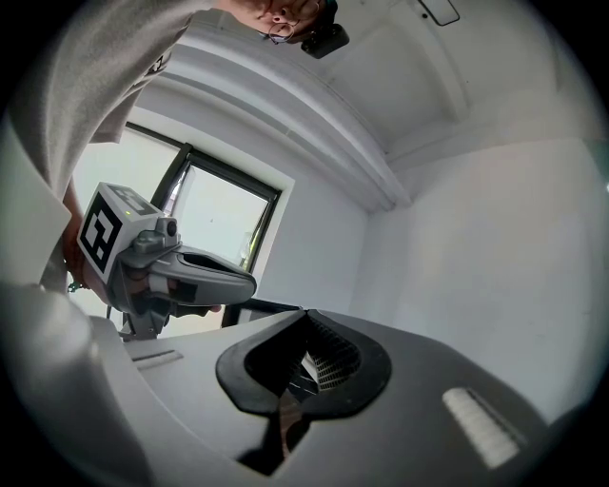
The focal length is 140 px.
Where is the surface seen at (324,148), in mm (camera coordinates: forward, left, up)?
(903, -121, 672)

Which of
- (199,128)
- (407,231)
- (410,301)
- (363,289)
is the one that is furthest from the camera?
(363,289)

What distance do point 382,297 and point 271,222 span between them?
1.175m

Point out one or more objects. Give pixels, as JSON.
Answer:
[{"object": "window", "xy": [214, 224]}, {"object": "white wall", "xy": [465, 239]}]

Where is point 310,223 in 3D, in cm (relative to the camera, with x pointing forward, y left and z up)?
(115.5, -2.4, 16.9)

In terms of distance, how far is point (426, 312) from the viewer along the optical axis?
81.3cm

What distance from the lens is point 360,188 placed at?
124.2 centimetres

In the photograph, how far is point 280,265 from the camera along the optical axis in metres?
1.014

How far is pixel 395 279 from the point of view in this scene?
1111 millimetres

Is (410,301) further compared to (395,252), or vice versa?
(395,252)

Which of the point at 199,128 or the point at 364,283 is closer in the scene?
the point at 199,128

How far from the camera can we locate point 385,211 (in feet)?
4.522

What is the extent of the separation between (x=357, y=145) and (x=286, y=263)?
37.63 inches

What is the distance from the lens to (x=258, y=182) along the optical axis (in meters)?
1.148

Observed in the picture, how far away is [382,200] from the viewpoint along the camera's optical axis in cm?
126.6

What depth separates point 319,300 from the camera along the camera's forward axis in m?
1.207

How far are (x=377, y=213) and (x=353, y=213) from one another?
288 mm

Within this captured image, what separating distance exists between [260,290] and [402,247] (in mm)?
1212
